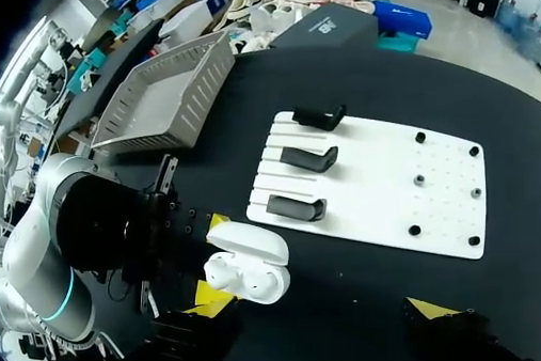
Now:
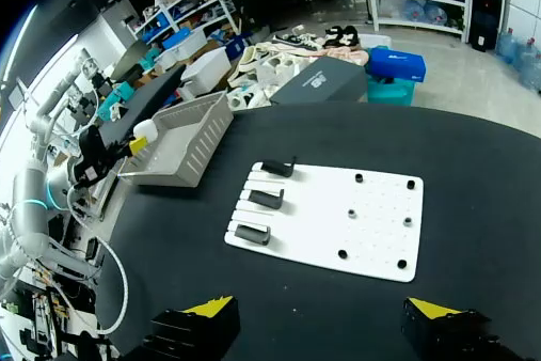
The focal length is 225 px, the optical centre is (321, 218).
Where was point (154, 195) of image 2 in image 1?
[135, 165]
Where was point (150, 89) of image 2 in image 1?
[124, 50]
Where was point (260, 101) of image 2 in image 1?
[256, 49]
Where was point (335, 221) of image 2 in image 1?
[402, 190]
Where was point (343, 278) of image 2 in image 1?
[411, 258]
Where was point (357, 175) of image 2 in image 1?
[419, 134]
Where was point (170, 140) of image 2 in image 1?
[152, 96]
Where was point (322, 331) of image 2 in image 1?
[391, 322]
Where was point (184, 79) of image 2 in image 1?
[161, 35]
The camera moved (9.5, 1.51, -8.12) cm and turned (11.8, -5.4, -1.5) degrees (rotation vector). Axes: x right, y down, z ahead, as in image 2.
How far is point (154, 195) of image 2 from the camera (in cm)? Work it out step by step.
Match in image 1: (135, 165)
Lens distortion: too large to triangulate
Depth by eye ≈ 47.2 cm
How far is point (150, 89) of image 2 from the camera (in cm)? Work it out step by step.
Match in image 1: (124, 50)
Lens distortion: too large to triangulate
Depth by eye ≈ 100.1 cm
